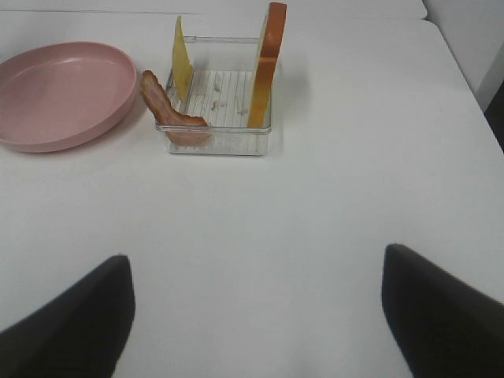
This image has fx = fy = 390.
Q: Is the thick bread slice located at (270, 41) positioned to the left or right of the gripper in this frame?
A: right
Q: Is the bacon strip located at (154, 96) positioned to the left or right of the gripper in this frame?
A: left
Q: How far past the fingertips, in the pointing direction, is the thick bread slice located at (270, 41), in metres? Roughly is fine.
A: roughly 0.34 metres
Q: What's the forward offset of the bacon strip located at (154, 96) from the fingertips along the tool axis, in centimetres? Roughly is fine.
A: roughly 34 centimetres
